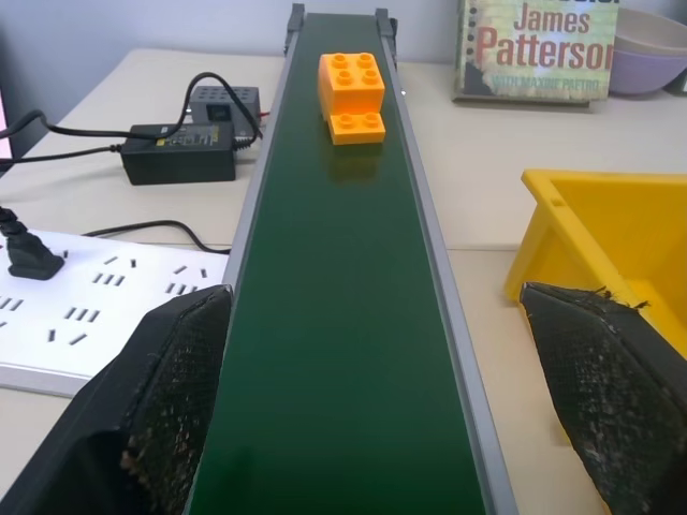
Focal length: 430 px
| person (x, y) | not found |
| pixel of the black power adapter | (176, 153) |
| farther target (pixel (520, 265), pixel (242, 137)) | pixel (242, 137) |
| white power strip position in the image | (85, 310) |
